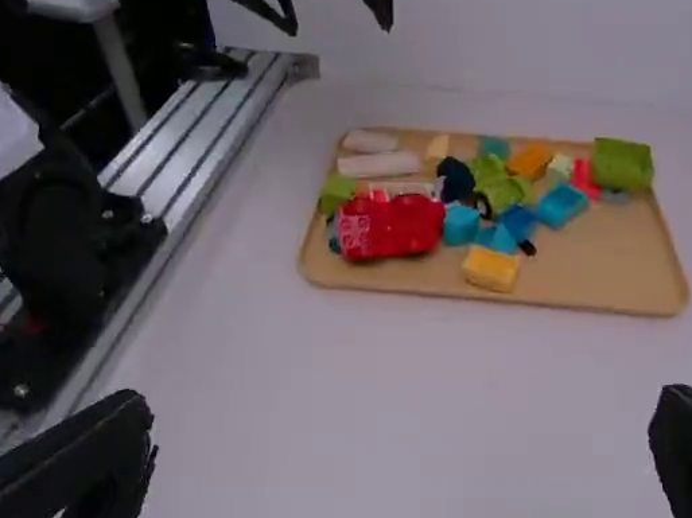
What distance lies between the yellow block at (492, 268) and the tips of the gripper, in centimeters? 41.3
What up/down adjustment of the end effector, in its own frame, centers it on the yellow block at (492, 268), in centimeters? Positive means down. 18.2
